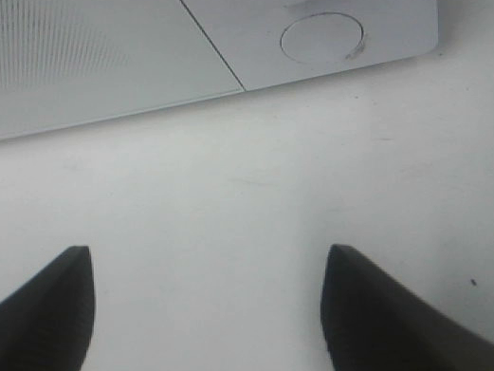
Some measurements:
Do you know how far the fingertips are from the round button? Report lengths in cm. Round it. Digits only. 13
